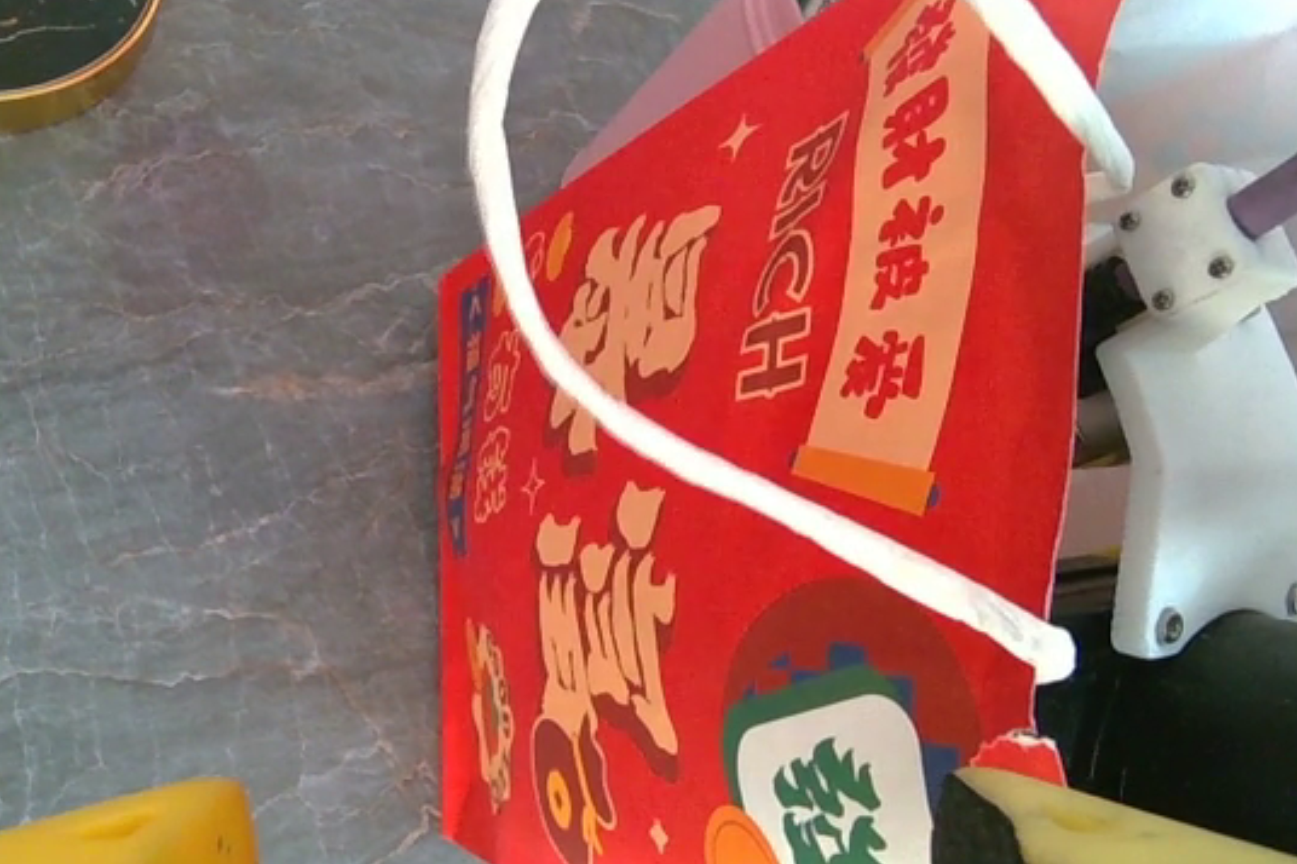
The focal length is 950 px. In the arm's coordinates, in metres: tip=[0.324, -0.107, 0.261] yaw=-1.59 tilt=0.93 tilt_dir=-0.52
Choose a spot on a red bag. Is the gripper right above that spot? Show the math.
Red bag: pixel (702, 727)
Where the gripper would land: (168, 802)
Gap right in the picture ≈ 0.065 m
Gap up in the picture ≈ 0.015 m
Picture right, in the arm's axes = (cos(yaw), sin(yaw)) = (cos(-1.59), sin(-1.59)) = (-0.019, -1.000)
Picture up, in the arm's axes = (-sin(yaw), cos(yaw)) = (1.000, -0.019)
Move = gap right · picture right + gap up · picture up = 0.065 · (-0.019, -1.000) + 0.015 · (1.000, -0.019) = (0.014, -0.065) m
Target = tip + move = (0.324, -0.107) + (0.014, -0.065) = (0.338, -0.172) m
Length of the move = √(0.014² + (-0.065)²) = 0.066 m
Lined up (within 0.02 m)? 0.066 ≥ 0.02, so no
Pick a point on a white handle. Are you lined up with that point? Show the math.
White handle: pixel (957, 589)
Where the gripper would land: (168, 802)
Gap right in the picture ≈ 0.060 m
Gap up in the picture ≈ 0.029 m
Picture right, in the arm's axes = (cos(yaw), sin(yaw)) = (cos(-1.59), sin(-1.59)) = (-0.019, -1.000)
Picture up, in the arm's axes = (-sin(yaw), cos(yaw)) = (1.000, -0.019)
Move = gap right · picture right + gap up · picture up = 0.060 · (-0.019, -1.000) + 0.029 · (1.000, -0.019) = (0.028, -0.061) m
Target = tip + move = (0.324, -0.107) + (0.028, -0.061) = (0.352, -0.168) m
Length of the move = √(0.028² + (-0.061)²) = 0.067 m
Lined up (within 0.02 m)? 0.067 ≥ 0.02, so no
